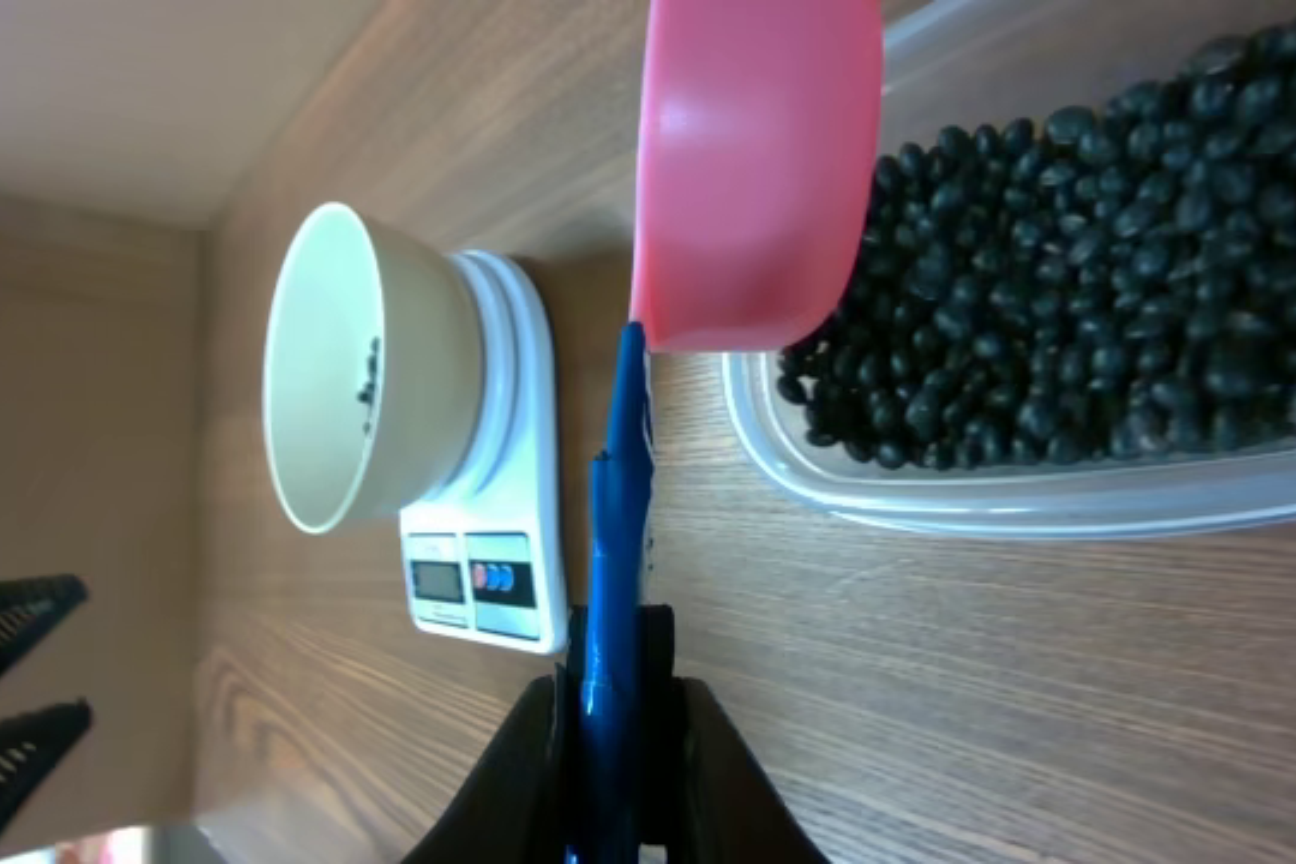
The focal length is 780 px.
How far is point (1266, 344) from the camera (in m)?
0.164
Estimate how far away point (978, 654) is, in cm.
23.8
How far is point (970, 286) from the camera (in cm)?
20.5
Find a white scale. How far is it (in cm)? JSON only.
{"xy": [478, 529], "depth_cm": 42.4}
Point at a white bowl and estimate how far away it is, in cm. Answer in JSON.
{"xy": [330, 303], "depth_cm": 46.0}
